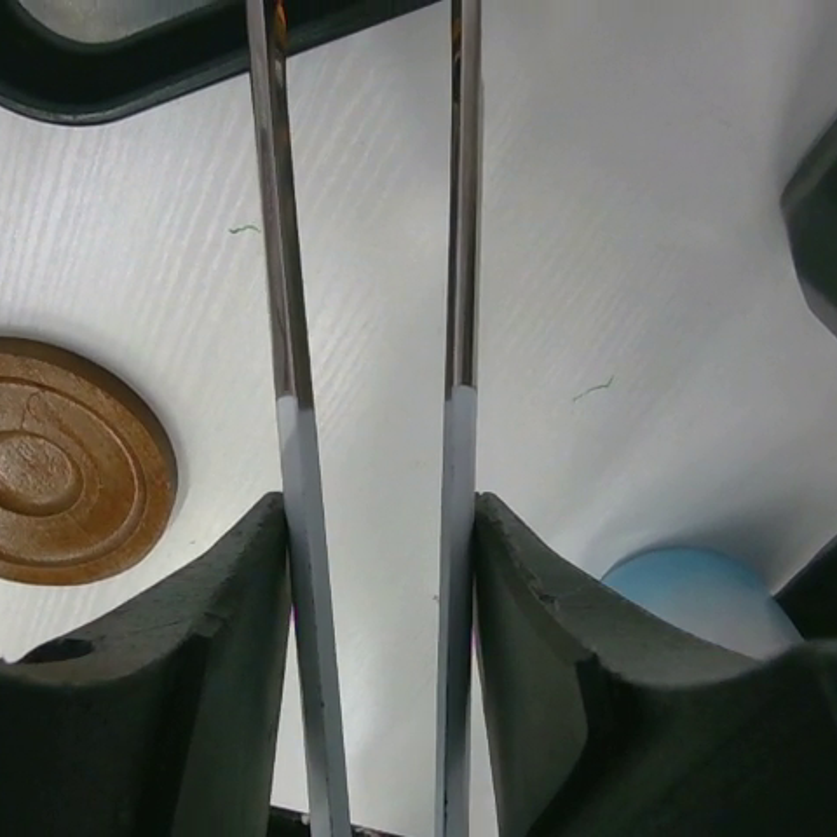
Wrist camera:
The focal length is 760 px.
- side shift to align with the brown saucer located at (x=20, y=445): 13 centimeters left
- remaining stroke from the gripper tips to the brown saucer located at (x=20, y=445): 9 centimeters
